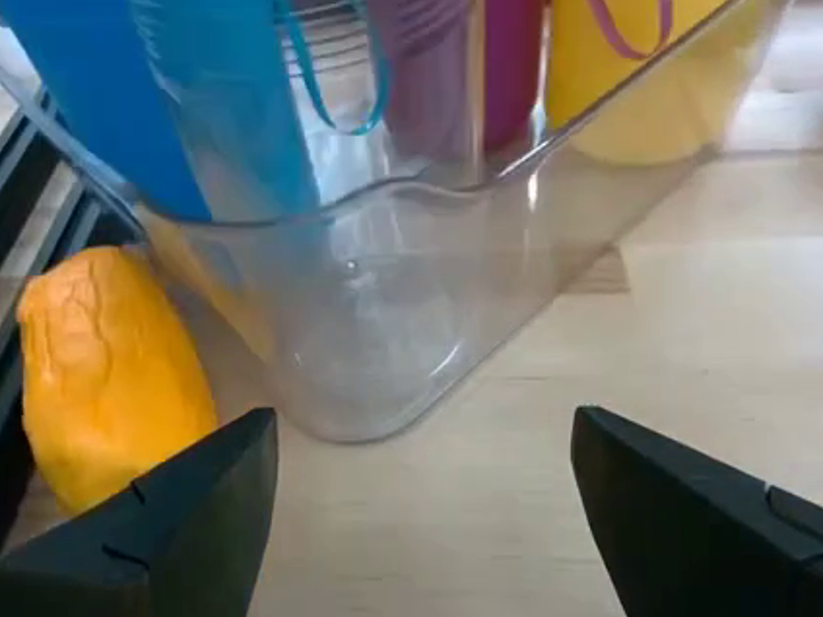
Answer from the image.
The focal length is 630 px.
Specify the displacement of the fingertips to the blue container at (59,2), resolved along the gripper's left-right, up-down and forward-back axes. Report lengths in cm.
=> Left 8.6cm, then up 7.6cm, then forward 7.0cm.
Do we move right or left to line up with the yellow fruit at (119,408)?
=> Left.
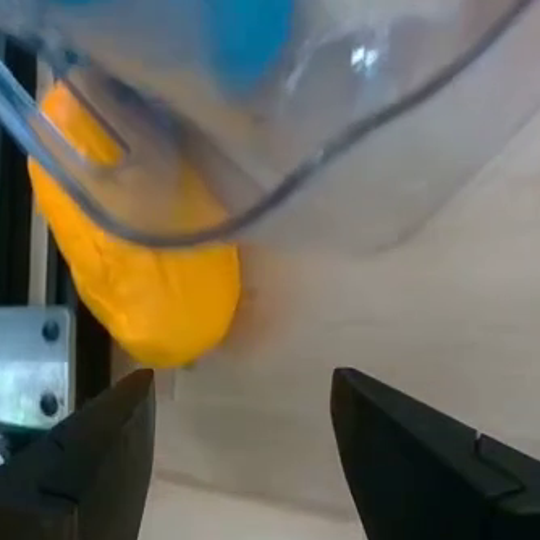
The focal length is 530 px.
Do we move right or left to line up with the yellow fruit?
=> Left.
